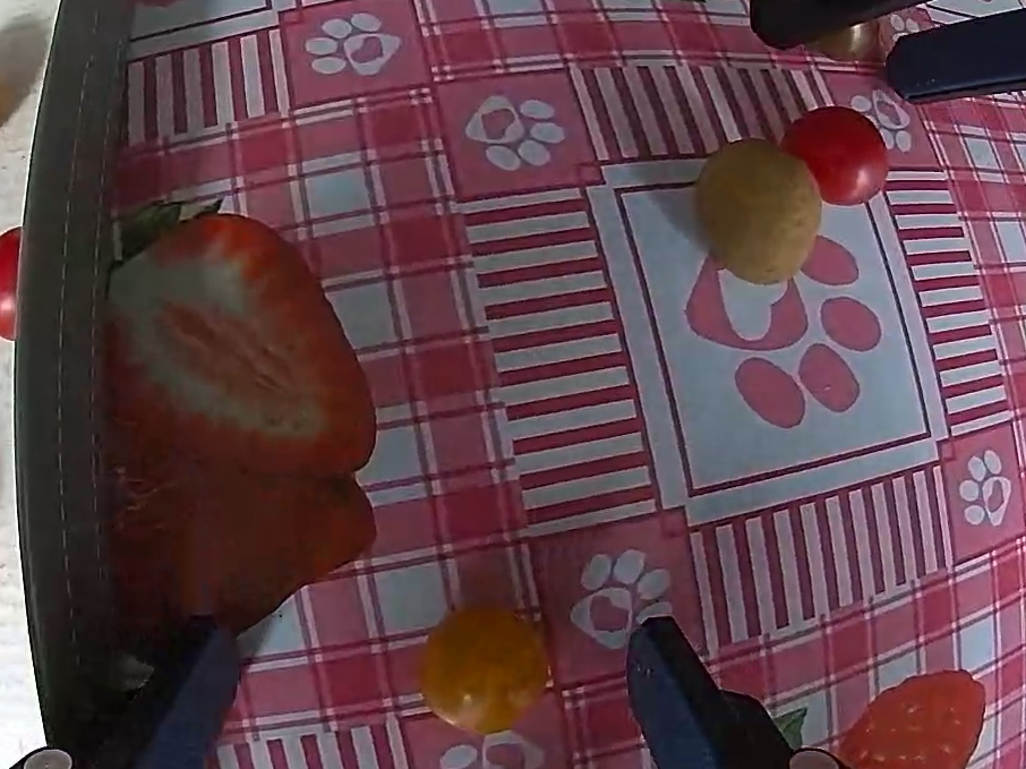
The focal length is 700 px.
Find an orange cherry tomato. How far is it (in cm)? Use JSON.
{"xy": [484, 668], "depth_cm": 10.7}
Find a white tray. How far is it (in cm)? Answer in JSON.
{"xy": [74, 125], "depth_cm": 10.2}
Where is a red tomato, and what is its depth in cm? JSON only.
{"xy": [835, 155], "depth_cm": 11.5}
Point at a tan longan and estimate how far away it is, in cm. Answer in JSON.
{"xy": [755, 212], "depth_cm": 11.0}
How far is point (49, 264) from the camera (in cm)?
9.6
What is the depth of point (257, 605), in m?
0.121
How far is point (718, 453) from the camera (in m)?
0.125
